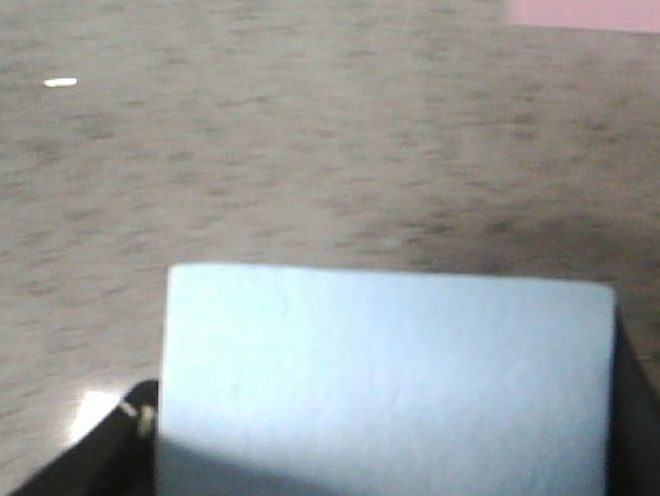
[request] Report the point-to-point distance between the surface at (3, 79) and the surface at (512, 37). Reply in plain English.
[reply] I'd say 15.7 centimeters.
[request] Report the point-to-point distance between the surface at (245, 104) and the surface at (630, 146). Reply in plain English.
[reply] I'd say 11.2 centimeters.
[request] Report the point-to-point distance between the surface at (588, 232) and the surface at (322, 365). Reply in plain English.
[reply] I'd say 13.3 centimeters.
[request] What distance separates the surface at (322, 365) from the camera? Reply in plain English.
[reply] I'd estimate 10.5 centimeters.
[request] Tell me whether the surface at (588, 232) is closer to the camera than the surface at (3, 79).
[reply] yes
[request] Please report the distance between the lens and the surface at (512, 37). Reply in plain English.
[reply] Around 22.4 centimeters.
